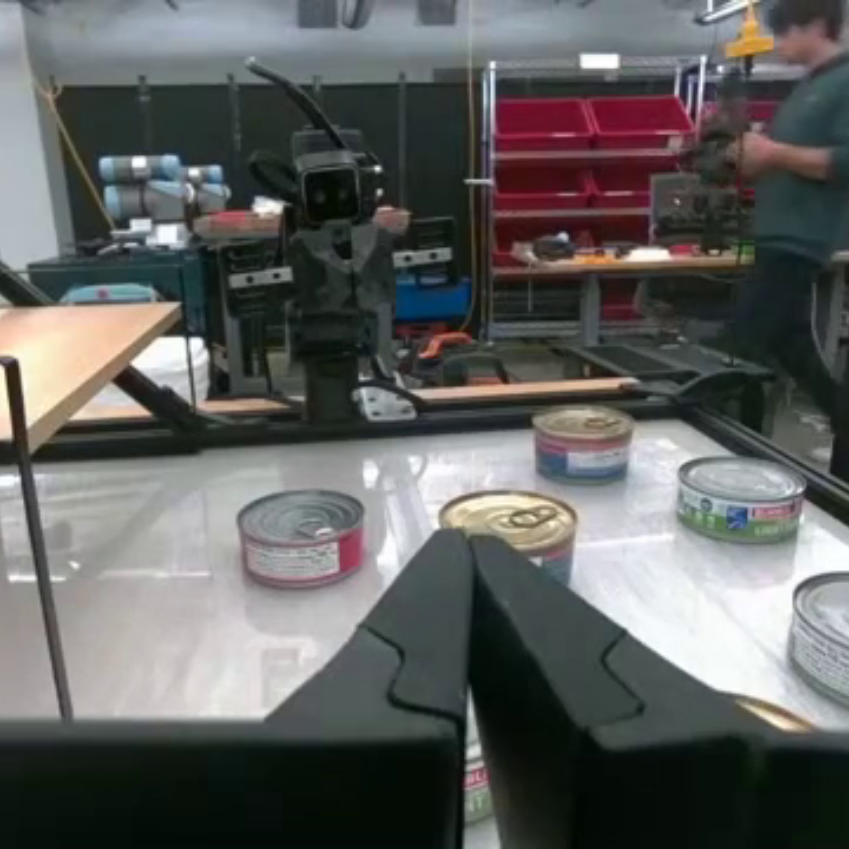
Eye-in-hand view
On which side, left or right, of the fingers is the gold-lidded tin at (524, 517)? right
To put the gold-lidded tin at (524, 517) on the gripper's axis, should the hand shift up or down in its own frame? down
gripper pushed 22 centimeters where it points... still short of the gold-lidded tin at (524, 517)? yes
